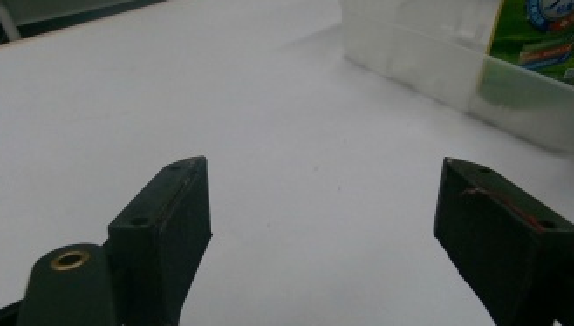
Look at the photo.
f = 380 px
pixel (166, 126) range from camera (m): 0.28
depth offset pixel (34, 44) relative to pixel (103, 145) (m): 0.11
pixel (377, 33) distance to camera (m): 0.31
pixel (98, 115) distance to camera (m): 0.29
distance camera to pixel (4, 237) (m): 0.21
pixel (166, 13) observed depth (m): 0.44
